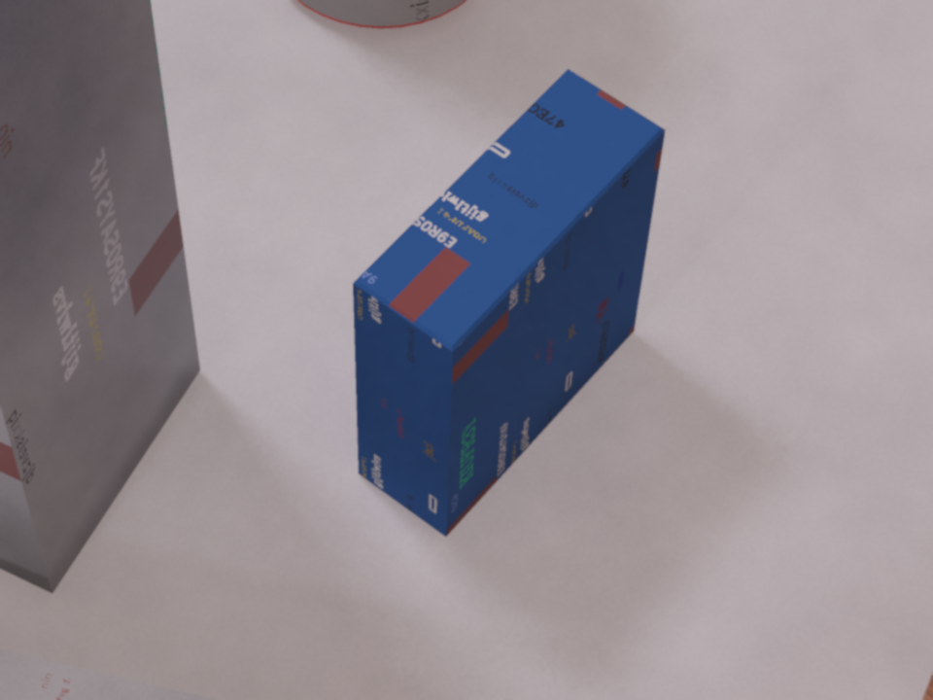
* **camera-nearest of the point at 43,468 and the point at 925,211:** point at 43,468
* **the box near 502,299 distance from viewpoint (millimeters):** 508
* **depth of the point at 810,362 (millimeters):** 602
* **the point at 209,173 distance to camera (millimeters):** 629
